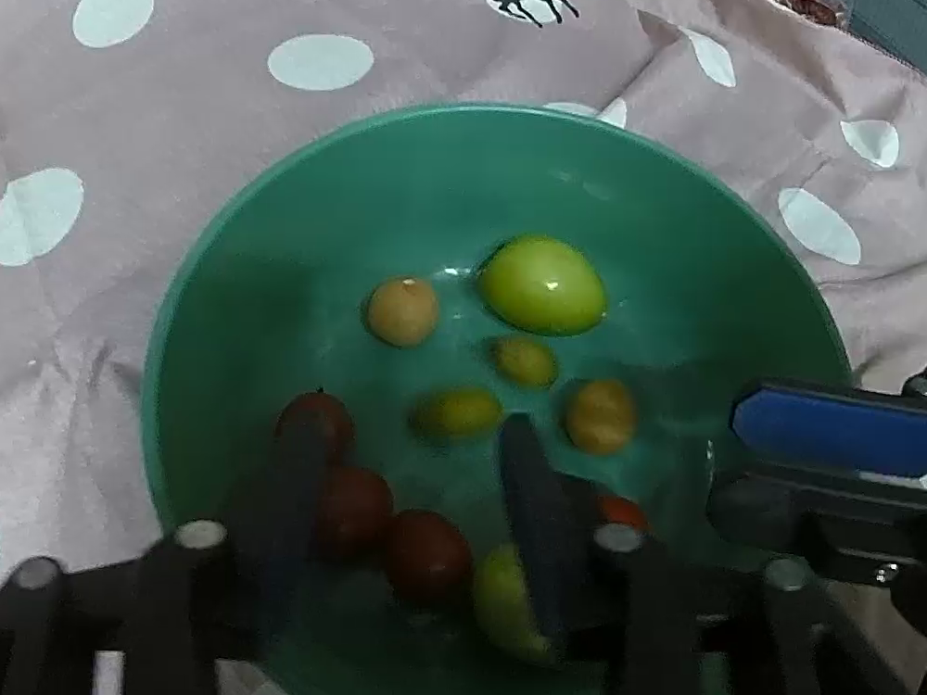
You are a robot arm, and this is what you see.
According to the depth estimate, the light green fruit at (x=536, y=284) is 21.3 cm from the camera.
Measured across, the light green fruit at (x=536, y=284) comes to 5.1 cm.
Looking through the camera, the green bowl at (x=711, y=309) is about 20.2 cm away.
